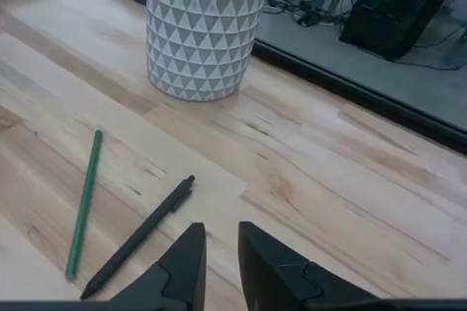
> Does the left side of the frame lie nearer to the green pencil near (88,185) than the right side does?
Yes.
> In a vertically flipped version of this photo, is the green pencil near (88,185) on the left or right?
Left.
